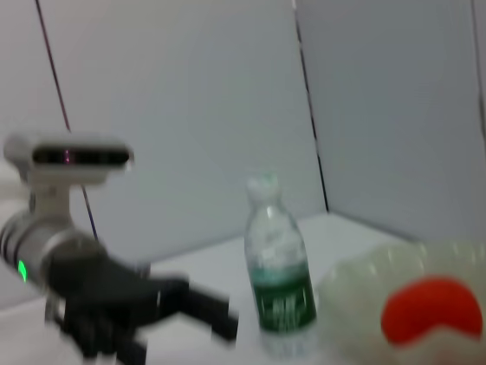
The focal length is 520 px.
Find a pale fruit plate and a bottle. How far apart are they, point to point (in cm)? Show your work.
Pale fruit plate: pixel (355, 290), depth ≈ 55.6 cm
Bottle: pixel (274, 243), depth ≈ 49.1 cm
Offset in the image plane ≈ 10.4 cm
Depth offset = 55.6 − 49.1 = 6.5 cm
Distance = √(offset in the image plane² + depth offset²) = √(10.4² + 6.5²) = 12.3 cm
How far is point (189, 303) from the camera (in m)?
0.404
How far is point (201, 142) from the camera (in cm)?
87.1
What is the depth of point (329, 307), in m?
0.512
